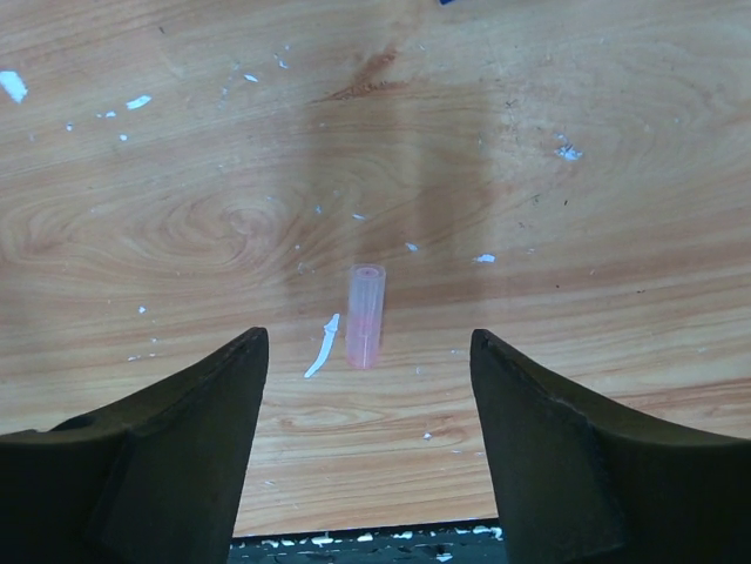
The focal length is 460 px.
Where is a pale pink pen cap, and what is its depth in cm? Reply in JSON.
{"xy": [366, 276], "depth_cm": 16.6}
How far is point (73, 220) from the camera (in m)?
0.164
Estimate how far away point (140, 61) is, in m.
0.139
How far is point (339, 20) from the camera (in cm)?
13.1
